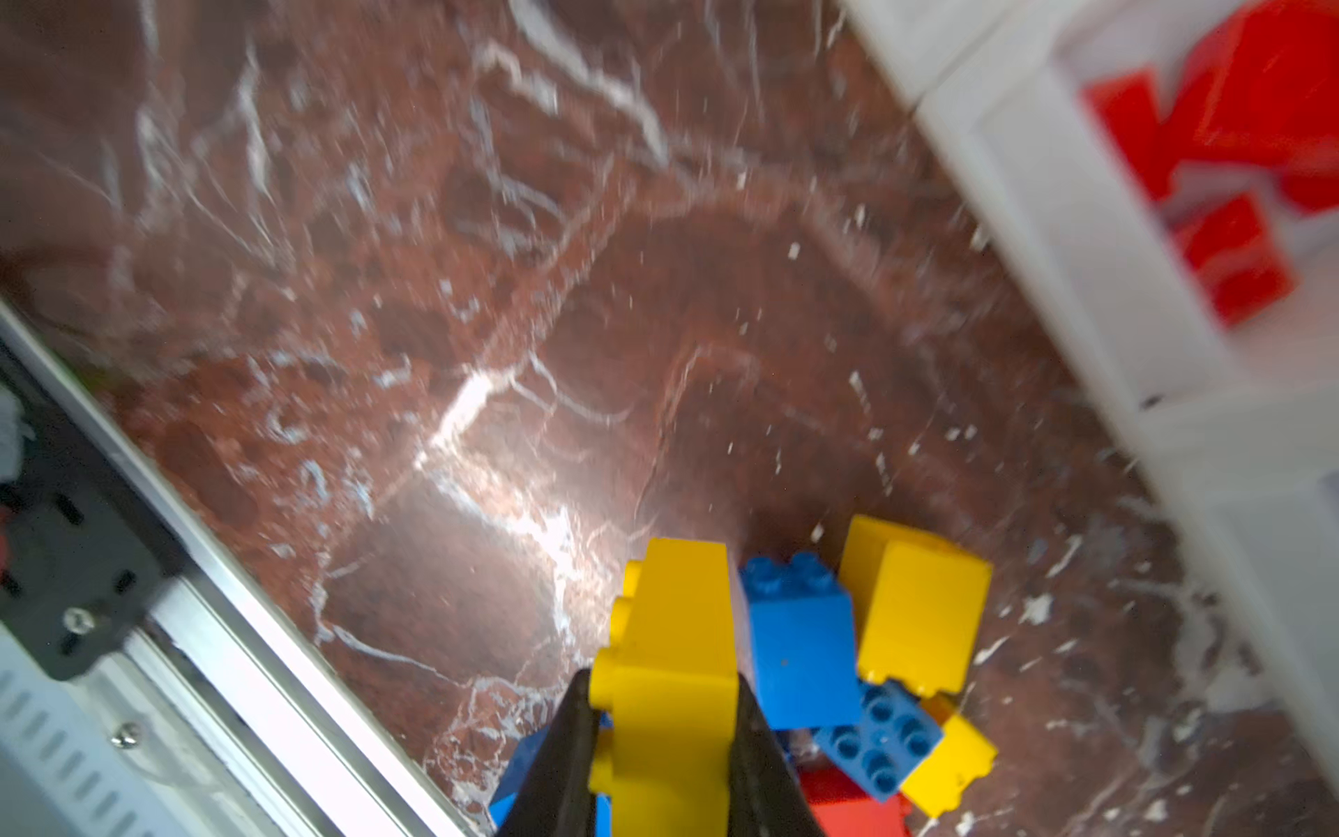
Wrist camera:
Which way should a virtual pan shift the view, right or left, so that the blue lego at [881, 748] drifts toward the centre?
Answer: Right
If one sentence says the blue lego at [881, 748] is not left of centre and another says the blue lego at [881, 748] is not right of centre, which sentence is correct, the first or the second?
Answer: The first
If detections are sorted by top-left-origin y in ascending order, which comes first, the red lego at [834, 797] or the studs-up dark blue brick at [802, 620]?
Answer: The studs-up dark blue brick
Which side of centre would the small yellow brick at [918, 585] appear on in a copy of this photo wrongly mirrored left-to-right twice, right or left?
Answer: Right
